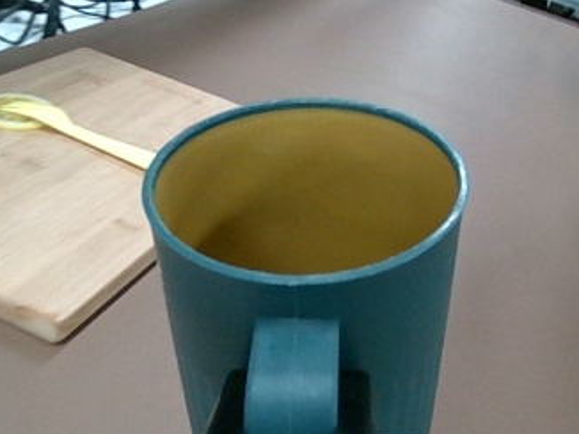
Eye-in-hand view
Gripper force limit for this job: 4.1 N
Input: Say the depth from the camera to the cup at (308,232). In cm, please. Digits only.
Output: 20.3
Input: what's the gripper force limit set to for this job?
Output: 4.1 N
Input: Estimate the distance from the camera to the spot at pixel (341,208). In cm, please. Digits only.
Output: 19.8
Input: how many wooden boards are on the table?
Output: There is one wooden board.
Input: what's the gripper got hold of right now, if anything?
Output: It looks to be at the handle of the teal mug.
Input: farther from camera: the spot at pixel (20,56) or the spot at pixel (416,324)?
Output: spot at pixel (20,56)
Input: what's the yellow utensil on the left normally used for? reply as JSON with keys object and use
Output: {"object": "yellow utensil", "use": "stirring, scooping or serving food"}
